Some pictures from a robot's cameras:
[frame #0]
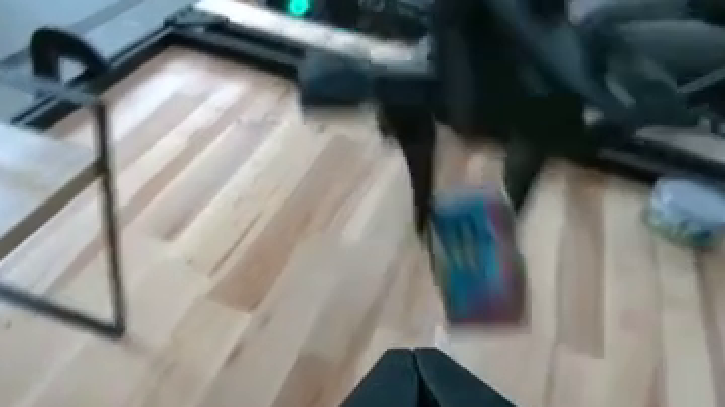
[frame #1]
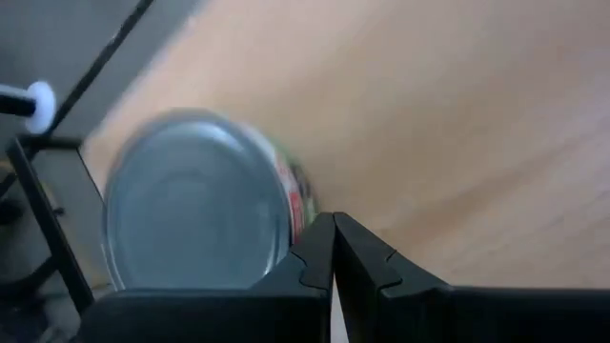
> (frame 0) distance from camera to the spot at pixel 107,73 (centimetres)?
70.9 cm
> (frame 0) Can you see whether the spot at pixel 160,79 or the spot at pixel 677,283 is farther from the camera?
the spot at pixel 160,79
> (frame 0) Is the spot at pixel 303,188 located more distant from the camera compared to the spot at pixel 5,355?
yes
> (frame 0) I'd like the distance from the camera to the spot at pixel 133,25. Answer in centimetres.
308.6 cm
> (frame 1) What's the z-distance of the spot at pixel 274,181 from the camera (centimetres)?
11.0 cm
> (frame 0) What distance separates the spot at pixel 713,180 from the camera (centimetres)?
76.8 cm
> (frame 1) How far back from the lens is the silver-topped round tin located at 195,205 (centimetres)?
12.0 cm
